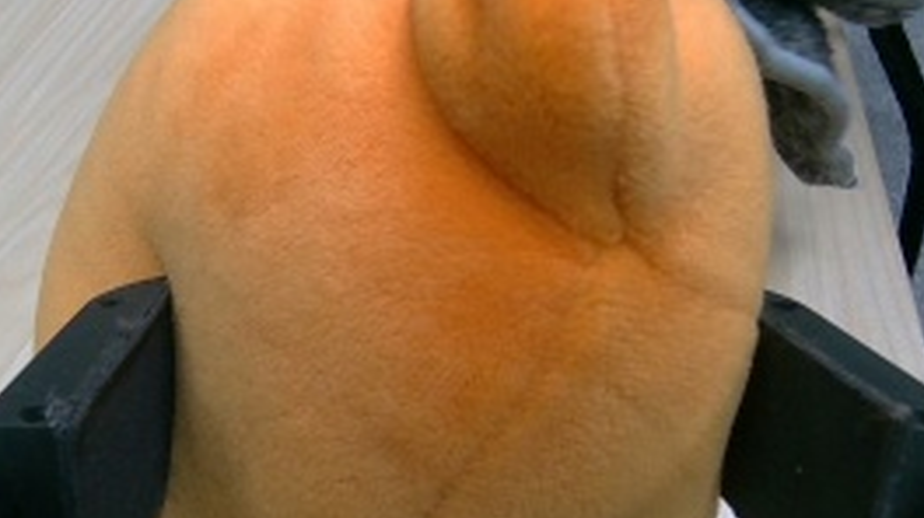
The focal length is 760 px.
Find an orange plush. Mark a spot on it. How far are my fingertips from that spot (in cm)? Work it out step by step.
Where the fingertips would meet: pixel (432, 327), depth: about 11.4 cm
Orange plush: pixel (425, 162), depth: about 7.1 cm
Ahead = object depth - fingertip depth = 7.1 - 11.4 = -4.3 cm
Right of the fingertips: about -0.4 cm
Down from the fingertips: about -1.8 cm
Total distance = sqrt(ahead^2 + right^2 + down^2) = sqrt((-4.3)^2 + (-0.4)^2 + (-1.8)^2) = 4.7 cm
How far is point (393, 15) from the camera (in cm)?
7.4
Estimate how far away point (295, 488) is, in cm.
7.7
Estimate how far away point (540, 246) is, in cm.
7.1
